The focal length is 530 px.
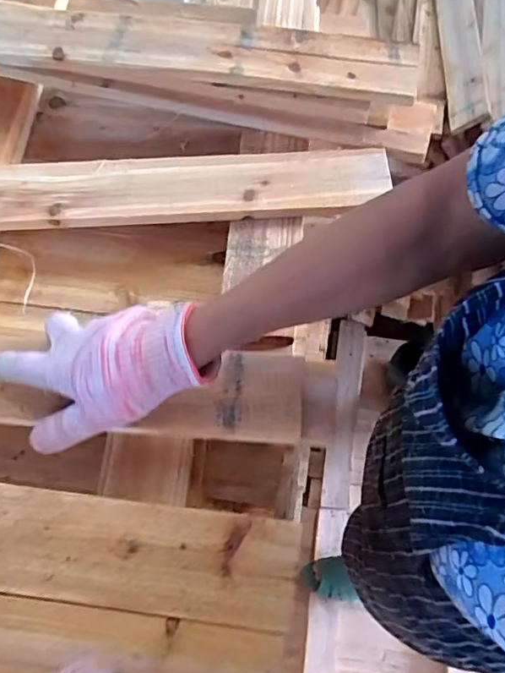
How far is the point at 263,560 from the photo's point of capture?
37.5 cm

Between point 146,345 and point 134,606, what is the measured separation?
17.9cm

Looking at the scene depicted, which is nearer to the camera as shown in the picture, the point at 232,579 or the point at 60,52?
the point at 232,579

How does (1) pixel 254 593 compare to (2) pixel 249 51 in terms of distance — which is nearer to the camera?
(1) pixel 254 593

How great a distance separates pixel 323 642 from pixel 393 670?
16.6 cm

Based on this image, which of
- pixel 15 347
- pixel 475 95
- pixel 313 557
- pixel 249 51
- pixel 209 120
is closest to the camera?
pixel 15 347

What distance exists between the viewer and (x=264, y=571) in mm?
372

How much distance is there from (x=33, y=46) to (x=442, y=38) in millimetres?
795

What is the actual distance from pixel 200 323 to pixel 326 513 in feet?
3.370

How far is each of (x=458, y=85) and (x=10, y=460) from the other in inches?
36.82

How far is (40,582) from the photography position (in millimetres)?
375

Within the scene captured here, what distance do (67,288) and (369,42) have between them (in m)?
0.395

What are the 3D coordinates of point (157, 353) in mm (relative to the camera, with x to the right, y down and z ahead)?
(-66, 13, 374)

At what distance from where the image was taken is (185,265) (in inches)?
21.74

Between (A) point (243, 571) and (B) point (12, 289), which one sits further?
(B) point (12, 289)

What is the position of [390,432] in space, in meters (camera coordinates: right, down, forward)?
(0.129, 0.090, 0.486)

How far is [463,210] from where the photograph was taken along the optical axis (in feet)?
1.152

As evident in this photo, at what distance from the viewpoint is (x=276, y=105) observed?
21.88 inches

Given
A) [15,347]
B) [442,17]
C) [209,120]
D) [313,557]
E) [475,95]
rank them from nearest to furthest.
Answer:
[15,347], [209,120], [475,95], [442,17], [313,557]

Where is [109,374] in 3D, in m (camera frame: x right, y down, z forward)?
(-0.100, 0.028, 0.378)

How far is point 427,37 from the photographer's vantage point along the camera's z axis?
1035mm

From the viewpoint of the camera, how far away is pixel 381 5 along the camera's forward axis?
3.743 ft

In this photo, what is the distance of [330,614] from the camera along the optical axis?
3.799 ft
